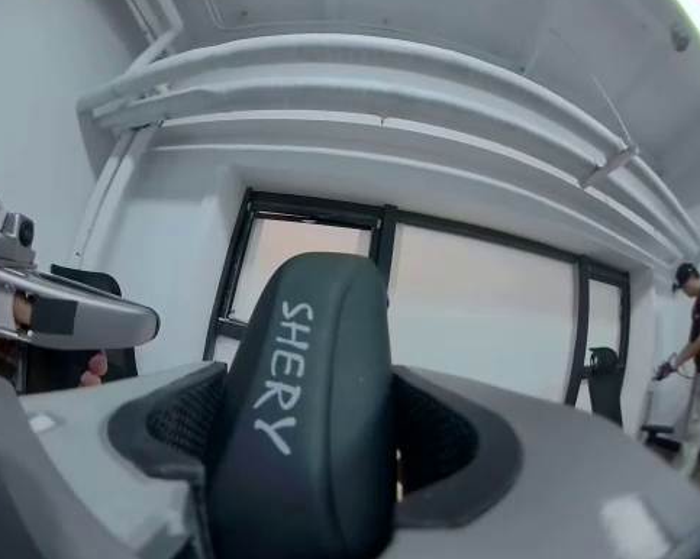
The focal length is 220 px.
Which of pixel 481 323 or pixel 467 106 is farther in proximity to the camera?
pixel 481 323

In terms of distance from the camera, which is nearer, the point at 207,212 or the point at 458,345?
the point at 207,212

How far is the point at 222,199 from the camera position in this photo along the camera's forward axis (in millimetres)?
1033

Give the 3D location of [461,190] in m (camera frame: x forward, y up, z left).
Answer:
(1.108, 0.468, -0.623)

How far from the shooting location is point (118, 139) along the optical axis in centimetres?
83.9

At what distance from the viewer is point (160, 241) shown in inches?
37.29

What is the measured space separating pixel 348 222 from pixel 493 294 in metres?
1.068

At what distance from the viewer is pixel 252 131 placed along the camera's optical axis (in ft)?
3.363

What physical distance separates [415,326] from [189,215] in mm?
1469

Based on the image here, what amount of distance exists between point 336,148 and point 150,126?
1.243 meters

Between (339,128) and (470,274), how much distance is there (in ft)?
3.899

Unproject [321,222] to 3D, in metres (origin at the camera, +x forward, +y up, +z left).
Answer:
(1.325, 0.358, 0.176)

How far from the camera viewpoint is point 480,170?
3.679ft

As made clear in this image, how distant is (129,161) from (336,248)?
144.1 centimetres

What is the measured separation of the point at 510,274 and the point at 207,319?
1.996 meters

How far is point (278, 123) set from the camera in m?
0.979

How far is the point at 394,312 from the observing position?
1.317 meters

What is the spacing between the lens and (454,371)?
1.302 meters

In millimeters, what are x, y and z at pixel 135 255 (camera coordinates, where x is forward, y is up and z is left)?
(923, 116, 1270)

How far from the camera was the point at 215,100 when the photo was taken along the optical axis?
72.6 centimetres

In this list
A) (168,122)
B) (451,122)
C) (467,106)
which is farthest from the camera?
(168,122)

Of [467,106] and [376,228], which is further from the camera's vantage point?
[376,228]

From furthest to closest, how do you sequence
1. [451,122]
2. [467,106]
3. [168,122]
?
[168,122]
[451,122]
[467,106]
